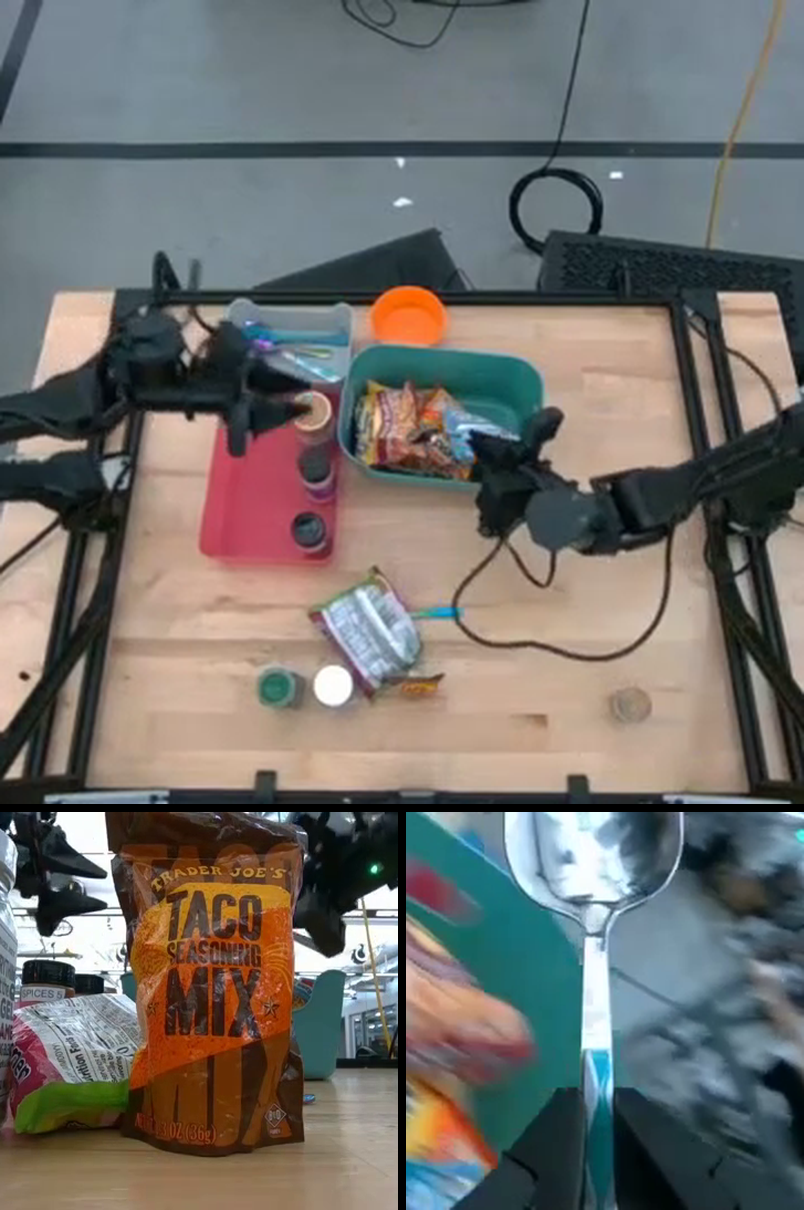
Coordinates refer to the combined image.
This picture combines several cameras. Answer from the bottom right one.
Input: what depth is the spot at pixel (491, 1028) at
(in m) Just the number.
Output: 0.234
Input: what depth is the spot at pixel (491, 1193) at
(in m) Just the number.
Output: 0.063
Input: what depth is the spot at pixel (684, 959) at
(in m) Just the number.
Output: 4.418
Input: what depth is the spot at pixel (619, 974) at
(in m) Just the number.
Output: 3.652
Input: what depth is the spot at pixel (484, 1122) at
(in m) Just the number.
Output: 0.306
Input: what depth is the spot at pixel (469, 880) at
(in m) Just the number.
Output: 0.283
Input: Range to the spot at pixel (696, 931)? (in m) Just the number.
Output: 4.521
